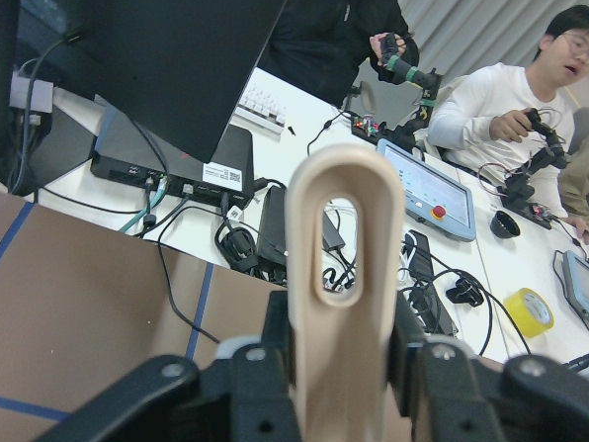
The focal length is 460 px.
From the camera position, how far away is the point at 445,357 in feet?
0.35

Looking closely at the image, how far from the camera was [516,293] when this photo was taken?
45.18 inches

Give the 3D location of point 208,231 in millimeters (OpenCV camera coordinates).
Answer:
(-164, 21, 871)

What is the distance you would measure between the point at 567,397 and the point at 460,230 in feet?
4.06

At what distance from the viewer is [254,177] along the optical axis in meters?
1.00

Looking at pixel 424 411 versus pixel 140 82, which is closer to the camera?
pixel 424 411

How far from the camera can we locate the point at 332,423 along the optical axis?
0.17m

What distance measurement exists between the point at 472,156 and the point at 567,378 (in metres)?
1.77

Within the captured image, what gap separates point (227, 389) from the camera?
106 millimetres

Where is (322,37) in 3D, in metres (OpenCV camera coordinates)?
(0.100, -0.655, 1.617)

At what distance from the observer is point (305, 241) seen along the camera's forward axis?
13.5cm

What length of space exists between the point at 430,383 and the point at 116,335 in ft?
1.79

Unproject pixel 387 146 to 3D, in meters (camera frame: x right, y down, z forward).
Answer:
(0.287, -0.228, 1.396)

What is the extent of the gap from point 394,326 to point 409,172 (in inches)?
50.02

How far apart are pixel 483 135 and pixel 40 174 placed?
1.49 m

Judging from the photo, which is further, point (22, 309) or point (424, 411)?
point (22, 309)

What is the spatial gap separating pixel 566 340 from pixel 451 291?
400 mm

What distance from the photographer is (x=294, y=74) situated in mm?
1662

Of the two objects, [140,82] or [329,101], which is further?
[329,101]

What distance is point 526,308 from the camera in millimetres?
1110

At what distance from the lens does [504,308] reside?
3.770 feet

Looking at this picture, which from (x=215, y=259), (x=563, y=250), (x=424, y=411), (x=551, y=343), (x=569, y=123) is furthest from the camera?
(x=569, y=123)

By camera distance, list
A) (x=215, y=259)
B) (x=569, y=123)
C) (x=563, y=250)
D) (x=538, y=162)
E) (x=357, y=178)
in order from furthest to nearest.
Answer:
(x=569, y=123) → (x=563, y=250) → (x=538, y=162) → (x=215, y=259) → (x=357, y=178)
